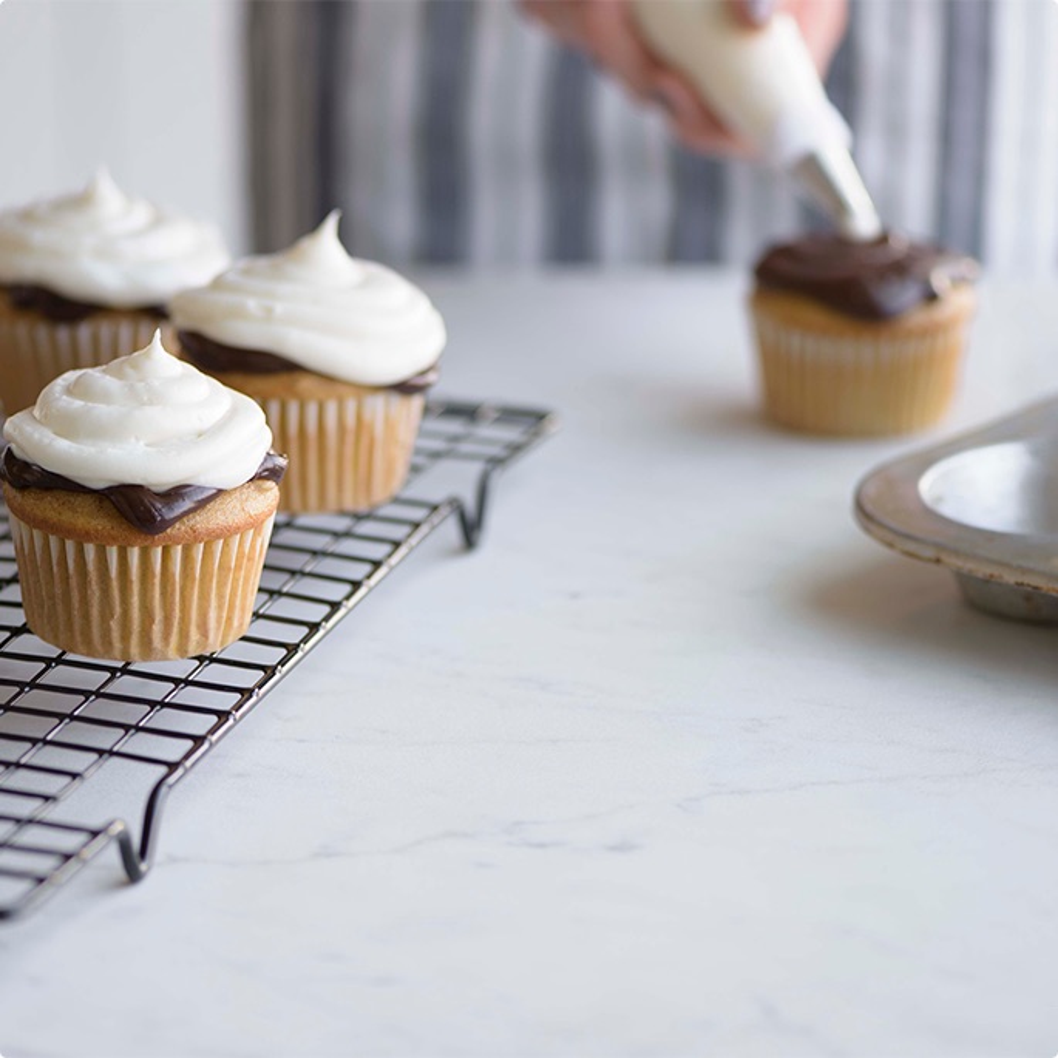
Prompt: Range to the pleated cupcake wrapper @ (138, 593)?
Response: 56.2 cm

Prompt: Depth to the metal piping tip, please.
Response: 75.8 cm

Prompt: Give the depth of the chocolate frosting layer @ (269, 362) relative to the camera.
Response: 63.3 cm

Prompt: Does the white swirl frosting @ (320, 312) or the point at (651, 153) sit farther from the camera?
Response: the point at (651, 153)

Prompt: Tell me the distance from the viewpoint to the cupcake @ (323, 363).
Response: 63.5 cm

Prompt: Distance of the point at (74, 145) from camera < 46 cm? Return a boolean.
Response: false

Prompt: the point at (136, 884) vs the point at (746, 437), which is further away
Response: the point at (746, 437)

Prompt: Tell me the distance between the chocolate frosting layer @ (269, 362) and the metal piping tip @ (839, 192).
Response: 22.1 cm

